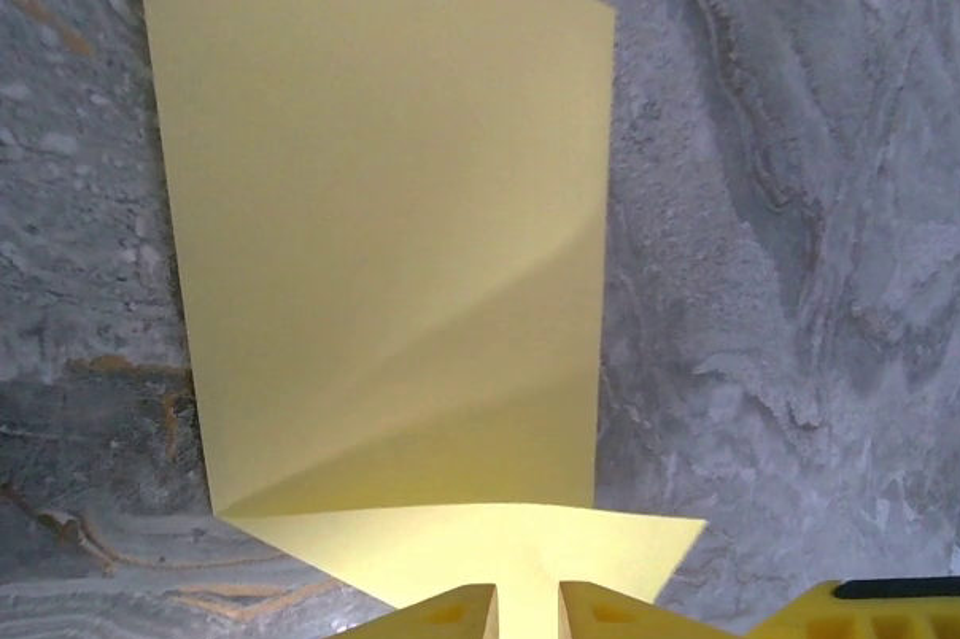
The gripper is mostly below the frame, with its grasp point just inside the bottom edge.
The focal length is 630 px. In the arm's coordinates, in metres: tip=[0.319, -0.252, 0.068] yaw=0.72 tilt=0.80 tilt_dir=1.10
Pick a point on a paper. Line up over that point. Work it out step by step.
Paper: at (387, 167)
Spot straight below the gripper: (347, 515)
Gap right in the picture ≈ 0.012 m
Gap up in the picture ≈ 0.072 m
Picture right, in the arm's axes = (cos(yaw), sin(yaw)) = (cos(0.72), sin(0.72)) = (0.752, 0.659)
Picture up, in the arm's axes = (-sin(yaw), cos(yaw)) = (-0.659, 0.752)
Move = gap right × picture right + gap up × picture up = 0.012 × (0.752, 0.659) + 0.072 × (-0.659, 0.752) = (-0.038, 0.062) m
Goal = tip + move = (0.319, -0.252) + (-0.038, 0.062) = (0.281, -0.190) m
Length of the move = √((-0.038)² + 0.062²) = 0.073 m
Lined up to begin with (within 0.02 m)? 0.073 ≥ 0.02, so no
